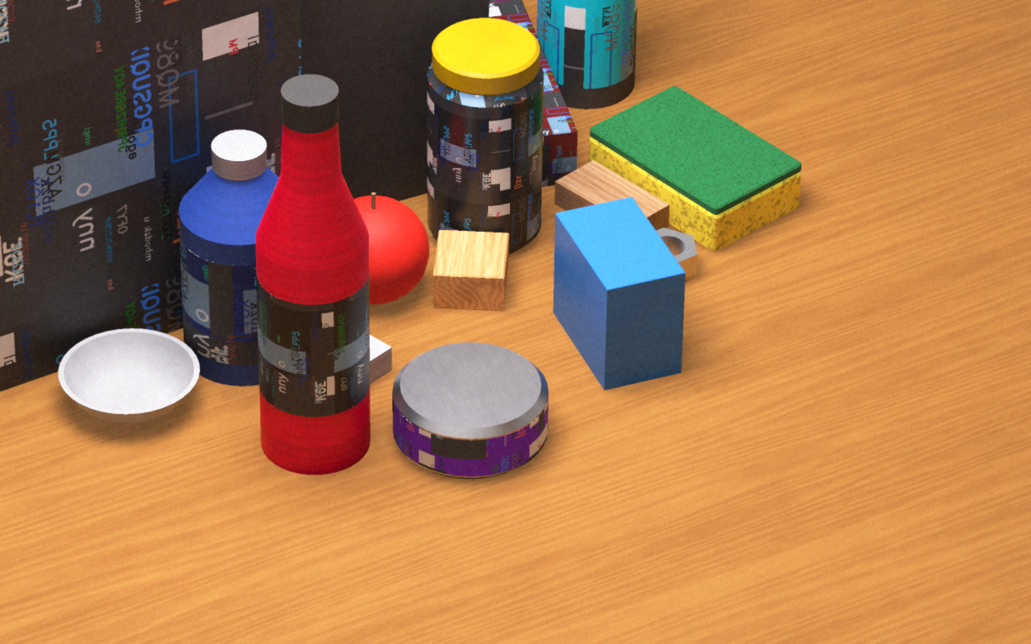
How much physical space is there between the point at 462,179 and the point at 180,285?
0.569 ft

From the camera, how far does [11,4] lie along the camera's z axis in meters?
2.43

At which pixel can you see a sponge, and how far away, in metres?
[699,166], 2.699 metres

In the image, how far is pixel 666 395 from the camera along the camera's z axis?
2.58m

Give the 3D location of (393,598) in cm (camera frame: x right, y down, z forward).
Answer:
(-6.4, 14.5, 243.4)

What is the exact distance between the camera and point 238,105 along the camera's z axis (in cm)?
255.4

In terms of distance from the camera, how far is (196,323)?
8.419ft

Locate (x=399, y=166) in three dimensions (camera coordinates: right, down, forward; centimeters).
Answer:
(-6.8, -9.1, 270.9)

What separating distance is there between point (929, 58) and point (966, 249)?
20.1 centimetres

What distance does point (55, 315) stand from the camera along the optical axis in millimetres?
2563

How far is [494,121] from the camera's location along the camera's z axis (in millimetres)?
2616

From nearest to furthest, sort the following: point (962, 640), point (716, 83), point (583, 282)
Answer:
1. point (962, 640)
2. point (583, 282)
3. point (716, 83)

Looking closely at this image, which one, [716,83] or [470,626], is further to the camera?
[716,83]

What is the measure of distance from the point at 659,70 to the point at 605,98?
54 millimetres

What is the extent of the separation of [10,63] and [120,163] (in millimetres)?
105

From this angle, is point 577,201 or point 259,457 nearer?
point 259,457

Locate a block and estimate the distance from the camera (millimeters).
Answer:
(470, 270), 2628 millimeters

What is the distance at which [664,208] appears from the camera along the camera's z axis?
8.841 ft

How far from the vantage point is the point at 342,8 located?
2.62 metres
